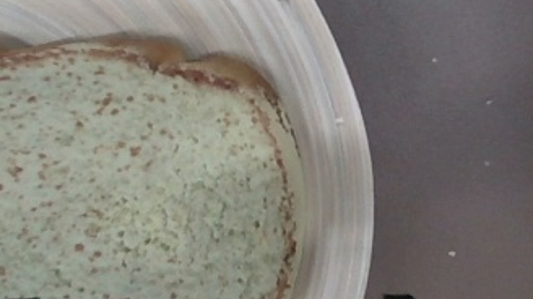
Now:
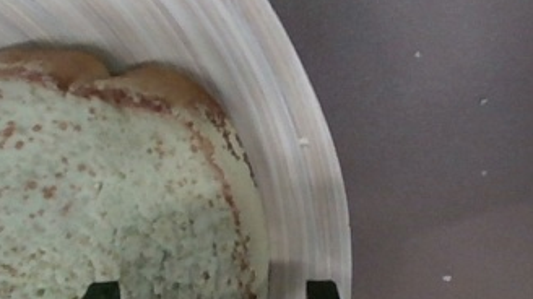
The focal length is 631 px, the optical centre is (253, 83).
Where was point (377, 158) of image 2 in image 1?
[397, 144]
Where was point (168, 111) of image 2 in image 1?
[235, 89]
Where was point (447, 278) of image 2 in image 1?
[452, 254]
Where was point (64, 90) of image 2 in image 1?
[154, 69]
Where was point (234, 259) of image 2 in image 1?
[280, 211]
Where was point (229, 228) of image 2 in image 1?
[278, 185]
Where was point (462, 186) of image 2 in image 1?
[468, 172]
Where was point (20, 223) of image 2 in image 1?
[109, 175]
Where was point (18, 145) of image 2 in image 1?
[113, 112]
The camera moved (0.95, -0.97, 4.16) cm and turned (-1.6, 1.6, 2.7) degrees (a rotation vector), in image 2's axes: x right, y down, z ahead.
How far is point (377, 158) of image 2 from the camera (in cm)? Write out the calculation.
In image 1: (397, 144)
Lens distortion: small
With the camera's turn undone = (397, 144) rotated by (1.6, -1.6, -2.7) degrees = (381, 120)
Shift in y = 120 − 158 = -38 px
Pixels from centre = 120 − 83 = 37 px
Depth = (focal length × move down − pixels from centre × move ahead) / shift = (631 × (-0.97) − 37 × 4.16) / (-38) = (-612.07 − 153.92) / (-38) = -765.99 / (-38) = 20.2 cm
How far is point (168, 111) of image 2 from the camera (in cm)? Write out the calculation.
In image 1: (235, 89)
Lens distortion: small
With the camera's turn undone = (235, 89) rotated by (1.6, -1.6, -2.7) degrees = (217, 73)
Shift in x = 217 − 168 = 49 px
Pixels from centre = 217 − 253 = -36 px
Depth = (focal length × move right − pixels from centre × move ahead) / shift = (631 × 0.95 − (-36) × 4.16) / 49 = (599.45 − (-149.76)) / 49 = 749.21 / 49 = 15.3 cm
